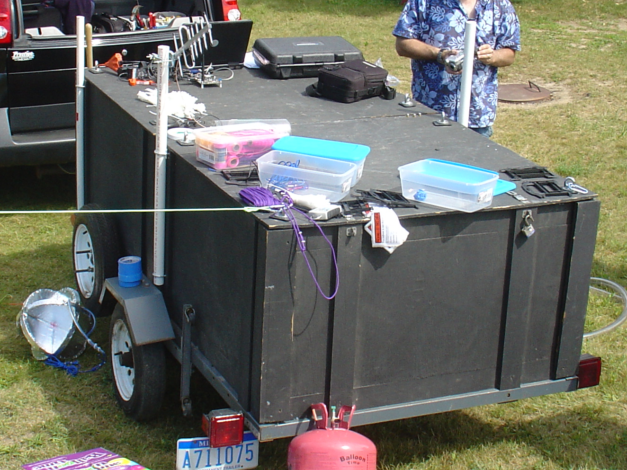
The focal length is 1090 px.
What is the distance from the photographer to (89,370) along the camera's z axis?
16.2 ft

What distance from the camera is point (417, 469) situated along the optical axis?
4186mm

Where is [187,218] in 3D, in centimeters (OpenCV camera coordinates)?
(-49, -6, 420)

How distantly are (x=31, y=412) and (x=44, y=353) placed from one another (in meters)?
0.43

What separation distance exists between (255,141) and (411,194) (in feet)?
2.20

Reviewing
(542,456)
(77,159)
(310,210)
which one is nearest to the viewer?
(310,210)

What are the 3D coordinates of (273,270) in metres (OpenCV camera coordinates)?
(-0.13, 0.11, 3.49)

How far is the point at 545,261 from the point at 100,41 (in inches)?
129

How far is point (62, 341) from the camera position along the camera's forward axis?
490 cm

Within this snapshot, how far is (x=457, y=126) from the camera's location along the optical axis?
4710 millimetres

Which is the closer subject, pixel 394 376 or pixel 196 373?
pixel 394 376

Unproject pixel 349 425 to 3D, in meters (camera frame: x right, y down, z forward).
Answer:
(0.12, 0.65, 3.77)

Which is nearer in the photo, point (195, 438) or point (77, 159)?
point (195, 438)

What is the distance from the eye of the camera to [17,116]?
6.25m

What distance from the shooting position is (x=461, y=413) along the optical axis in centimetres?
463

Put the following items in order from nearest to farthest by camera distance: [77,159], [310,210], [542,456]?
1. [310,210]
2. [542,456]
3. [77,159]

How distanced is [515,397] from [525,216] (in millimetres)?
695

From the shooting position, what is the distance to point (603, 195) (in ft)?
23.7

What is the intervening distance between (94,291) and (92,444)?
0.97 m

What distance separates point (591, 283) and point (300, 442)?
2577 millimetres

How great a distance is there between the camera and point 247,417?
3711 mm

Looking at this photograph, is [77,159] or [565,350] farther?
[77,159]

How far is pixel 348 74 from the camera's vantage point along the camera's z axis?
198 inches
